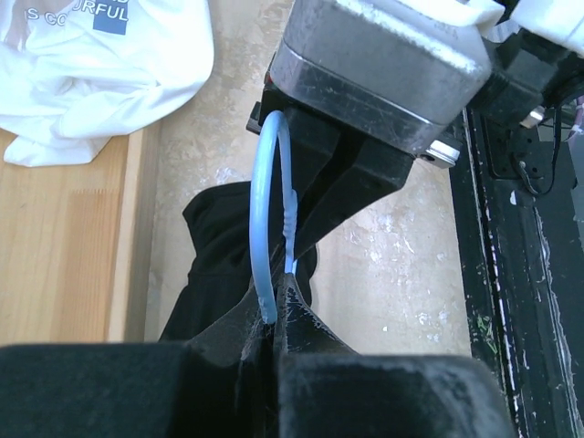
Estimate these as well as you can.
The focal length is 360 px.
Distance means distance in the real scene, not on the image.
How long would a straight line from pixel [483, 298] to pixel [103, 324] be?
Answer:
About 43.5 centimeters.
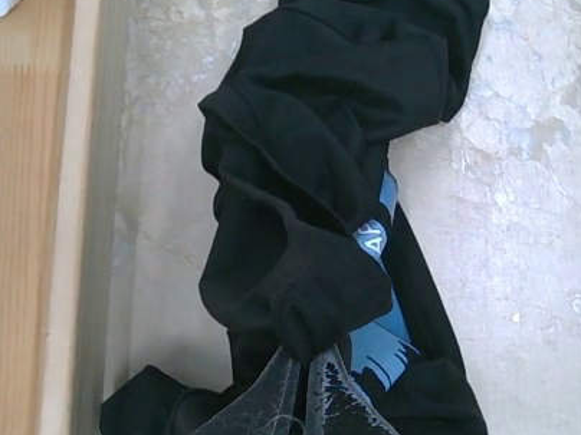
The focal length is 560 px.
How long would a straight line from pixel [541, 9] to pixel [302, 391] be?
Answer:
About 40.3 centimeters.
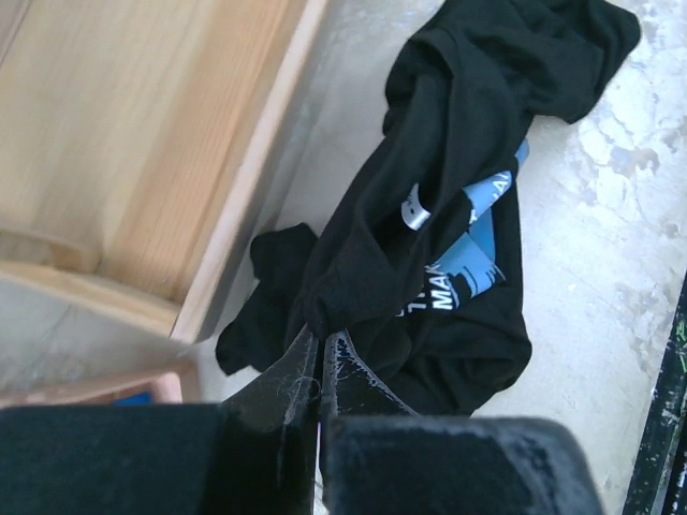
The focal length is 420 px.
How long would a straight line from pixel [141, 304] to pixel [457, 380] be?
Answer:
About 21.7 centimeters.
